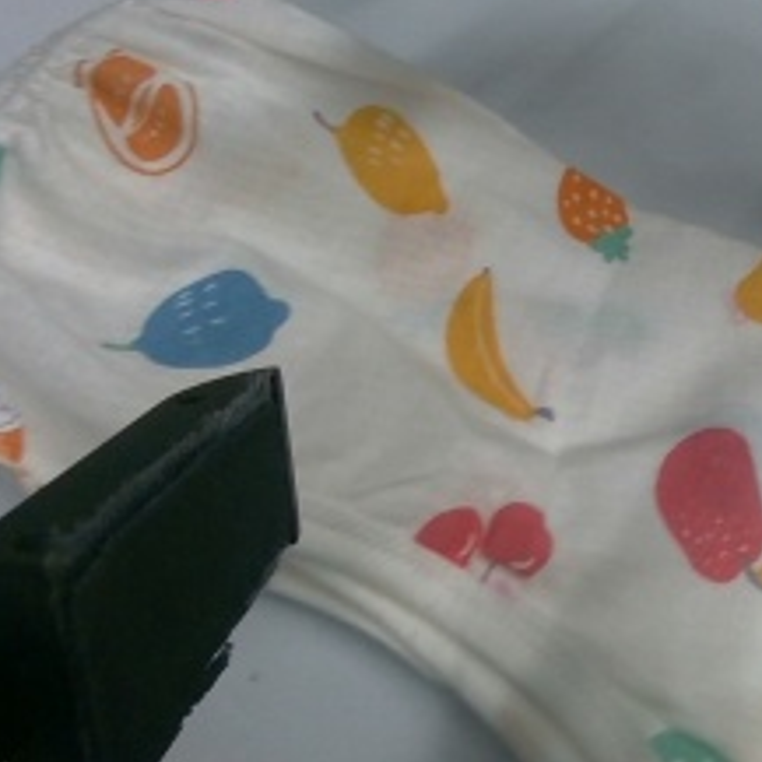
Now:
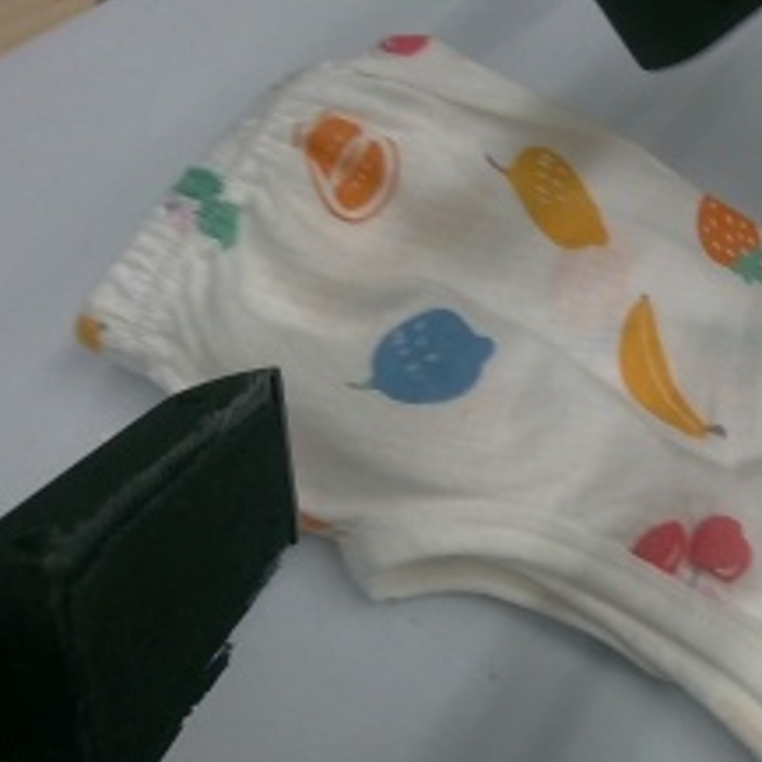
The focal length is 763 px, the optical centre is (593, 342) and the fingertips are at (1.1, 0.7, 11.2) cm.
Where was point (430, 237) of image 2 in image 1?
[235, 193]
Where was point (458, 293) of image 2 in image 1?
[262, 255]
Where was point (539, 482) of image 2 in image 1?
[311, 459]
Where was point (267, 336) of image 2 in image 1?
[10, 288]
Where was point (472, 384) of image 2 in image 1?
[257, 351]
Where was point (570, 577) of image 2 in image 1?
[341, 566]
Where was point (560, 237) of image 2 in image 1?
[391, 202]
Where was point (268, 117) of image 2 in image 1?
[50, 54]
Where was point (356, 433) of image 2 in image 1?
[95, 396]
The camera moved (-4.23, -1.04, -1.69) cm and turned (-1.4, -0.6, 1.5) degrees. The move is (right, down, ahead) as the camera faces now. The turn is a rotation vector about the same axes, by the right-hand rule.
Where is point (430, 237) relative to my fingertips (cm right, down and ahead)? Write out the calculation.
Match in image 1: (235, 193)
Lens distortion: small
With the camera's turn undone = (235, 193) rotated by (1.4, 0.6, -1.5) degrees = (239, 184)
Parallax in x = 239 - 430 = -191 px
Pixels from centre = 239 - 593 = -354 px
Depth = (focal length · move right - pixels from centre · move ahead) / parallax = (763 · (-4.23) - (-354) · (-1.69)) / (-191) = (-3227.49 - 598.26) / (-191) = -3825.75 / (-191) = 20.0 cm
Right of the camera = (x - centre x) · depth / focal length = (430 - 593) · 20.0 / 763 = -4.3 cm
Down from the camera = (y - centre y) · depth / focal length = (237 - 342) · 20.0 / 763 = -2.8 cm
Offset = (right, down, depth) - fingertips = (-4.3, -2.8, 20.0) - (1.1, 0.7, 11.2) = (-5.4, -3.5, 8.8) cm
Is that point where the fingertips would close? no
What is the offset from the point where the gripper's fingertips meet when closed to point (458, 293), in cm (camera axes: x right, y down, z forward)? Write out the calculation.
Match in image 1: (262, 255)
Lens distortion: small
With the camera's turn undone = (262, 255) rotated by (1.4, 0.6, -1.5) degrees = (268, 245)
Parallax in x = 268 - 458 = -190 px
Pixels from centre = 268 - 593 = -325 px
Depth = (focal length · move right - pixels from centre · move ahead) / parallax = (763 · (-4.23) - (-325) · (-1.69)) / (-190) = (-3227.49 - 549.25) / (-190) = -3776.74 / (-190) = 19.9 cm
Right of the camera = (x - centre x) · depth / focal length = (458 - 593) · 19.9 / 763 = -3.5 cm
Down from the camera = (y - centre y) · depth / focal length = (293 - 342) · 19.9 / 763 = -1.3 cm
Offset = (right, down, depth) - fingertips = (-3.5, -1.3, 19.9) - (1.1, 0.7, 11.2) = (-4.6, -2.0, 8.7) cm
Is that point where the fingertips would close? no
